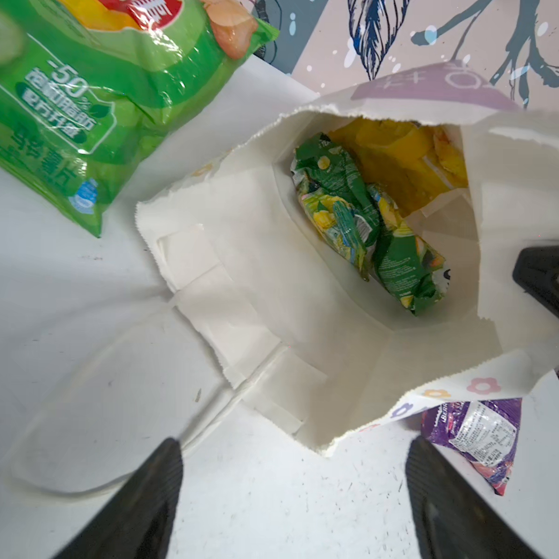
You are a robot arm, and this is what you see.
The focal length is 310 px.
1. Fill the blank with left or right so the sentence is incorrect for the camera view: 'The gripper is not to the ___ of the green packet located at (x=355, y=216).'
Left
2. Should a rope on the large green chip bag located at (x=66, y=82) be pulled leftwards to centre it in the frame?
No
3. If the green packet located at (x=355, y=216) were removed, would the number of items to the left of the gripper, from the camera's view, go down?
No
